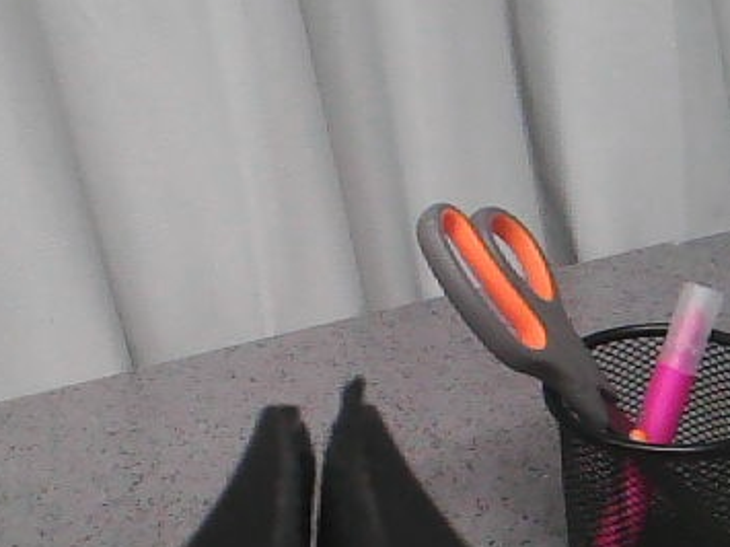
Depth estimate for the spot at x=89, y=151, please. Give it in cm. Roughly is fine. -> 63
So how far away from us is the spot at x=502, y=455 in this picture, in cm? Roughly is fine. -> 53
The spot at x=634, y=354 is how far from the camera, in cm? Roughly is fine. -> 43
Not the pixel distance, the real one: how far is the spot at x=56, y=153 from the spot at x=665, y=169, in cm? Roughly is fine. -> 40
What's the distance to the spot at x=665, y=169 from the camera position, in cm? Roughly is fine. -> 70
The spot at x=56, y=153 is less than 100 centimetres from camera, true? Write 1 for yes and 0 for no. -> 1
